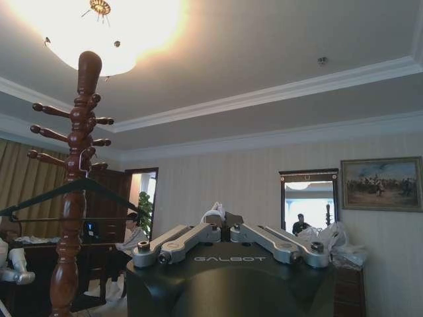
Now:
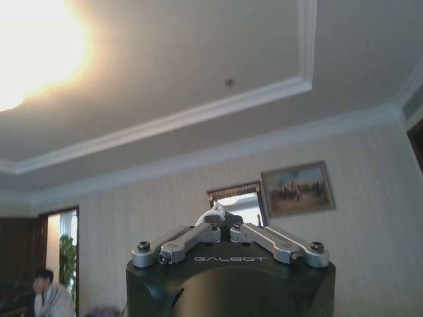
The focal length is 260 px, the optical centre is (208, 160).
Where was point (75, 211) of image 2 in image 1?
[154, 172]
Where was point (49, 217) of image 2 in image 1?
[133, 175]
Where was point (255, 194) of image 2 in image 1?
[330, 182]
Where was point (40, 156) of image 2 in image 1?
[133, 119]
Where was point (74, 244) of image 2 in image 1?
[150, 201]
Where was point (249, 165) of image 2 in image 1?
[329, 151]
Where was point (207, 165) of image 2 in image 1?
[283, 146]
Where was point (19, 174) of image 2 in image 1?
[115, 133]
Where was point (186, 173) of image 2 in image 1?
[261, 151]
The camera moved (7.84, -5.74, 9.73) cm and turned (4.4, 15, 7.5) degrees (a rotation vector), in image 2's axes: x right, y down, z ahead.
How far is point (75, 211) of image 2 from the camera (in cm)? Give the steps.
Same point in image 1: (154, 172)
Lens distortion: small
Without the rotation = (154, 172) rotated by (-4.4, -15, -7.5) degrees = (80, 207)
Parallax in x = 80 - 75 = 5 px, too small to triangulate
Depth ≈ 448.1 cm
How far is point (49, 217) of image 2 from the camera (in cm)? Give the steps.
Same point in image 1: (133, 175)
Lens distortion: small
Without the rotation = (133, 175) rotated by (-4.4, -15, -7.5) degrees = (55, 214)
Parallax in x = 55 - 49 = 6 px, too small to triangulate
Depth ≈ 469.4 cm
